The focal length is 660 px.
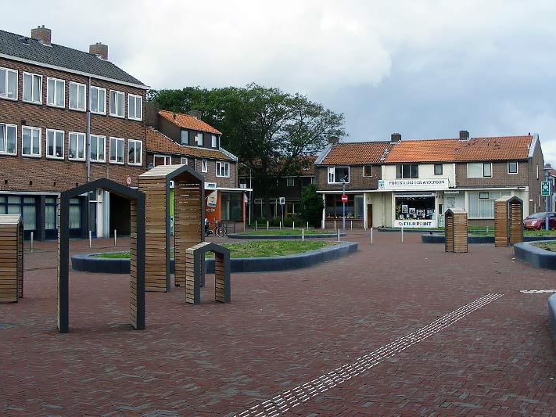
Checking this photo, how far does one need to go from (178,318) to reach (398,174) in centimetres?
5401

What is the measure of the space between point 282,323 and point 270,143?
59548mm

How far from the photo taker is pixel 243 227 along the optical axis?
2265 inches

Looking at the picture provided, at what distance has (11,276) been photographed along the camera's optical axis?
1291 centimetres

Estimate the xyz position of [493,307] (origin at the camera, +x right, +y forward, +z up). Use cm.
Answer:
(385, 1187, -178)

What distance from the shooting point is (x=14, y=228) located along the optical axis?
13.0 m

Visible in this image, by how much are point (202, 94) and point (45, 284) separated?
60.8m

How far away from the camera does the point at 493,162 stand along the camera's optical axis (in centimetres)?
5922

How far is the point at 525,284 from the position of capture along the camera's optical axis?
1540 centimetres

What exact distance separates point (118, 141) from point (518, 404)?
41.3 meters

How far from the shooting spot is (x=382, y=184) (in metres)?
63.5

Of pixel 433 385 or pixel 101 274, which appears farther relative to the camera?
pixel 101 274

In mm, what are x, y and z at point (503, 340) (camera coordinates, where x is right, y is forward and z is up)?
(3020, 8893, -1772)

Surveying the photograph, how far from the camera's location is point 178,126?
54.7 metres

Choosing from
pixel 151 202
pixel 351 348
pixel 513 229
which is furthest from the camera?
pixel 513 229

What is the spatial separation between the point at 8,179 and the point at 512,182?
4185cm

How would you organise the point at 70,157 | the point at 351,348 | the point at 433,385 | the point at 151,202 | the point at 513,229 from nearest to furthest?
the point at 433,385, the point at 351,348, the point at 151,202, the point at 513,229, the point at 70,157

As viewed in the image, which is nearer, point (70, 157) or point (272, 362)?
point (272, 362)

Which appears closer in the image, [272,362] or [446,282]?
[272,362]

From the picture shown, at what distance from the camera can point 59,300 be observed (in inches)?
381

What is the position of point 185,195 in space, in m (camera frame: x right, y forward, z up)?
(-2.24, 16.13, 0.32)

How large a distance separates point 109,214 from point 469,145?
3433 cm

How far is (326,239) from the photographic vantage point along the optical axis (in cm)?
3812
